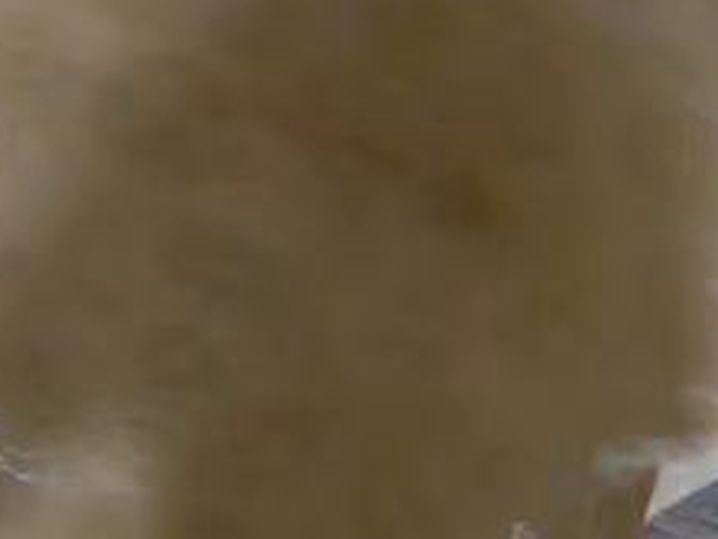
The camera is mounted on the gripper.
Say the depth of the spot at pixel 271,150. Around 91 millimetres.
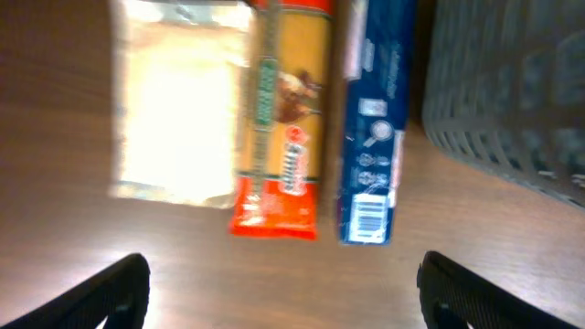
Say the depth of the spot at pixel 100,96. Around 368 millimetres.
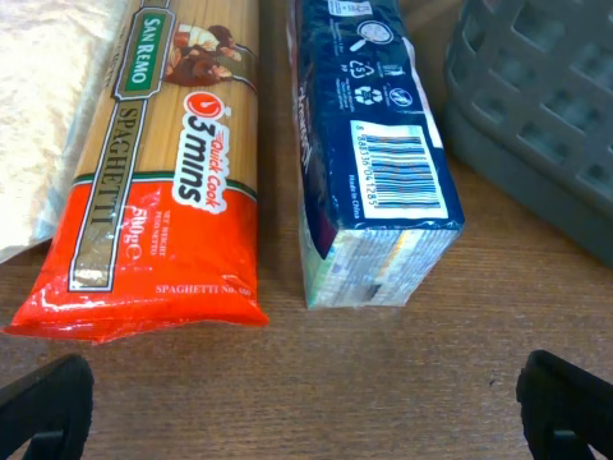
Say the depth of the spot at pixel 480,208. Around 245 millimetres.
